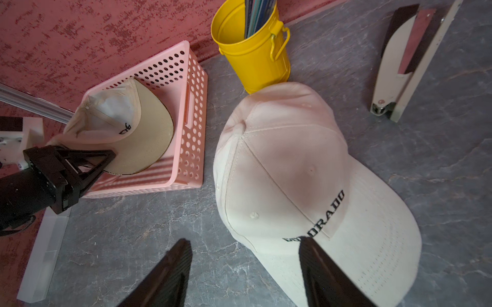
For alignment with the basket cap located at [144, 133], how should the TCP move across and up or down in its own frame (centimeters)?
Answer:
21.4 cm to the left; 4.8 cm down.
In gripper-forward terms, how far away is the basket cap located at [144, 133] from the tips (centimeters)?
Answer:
About 28.1 cm.
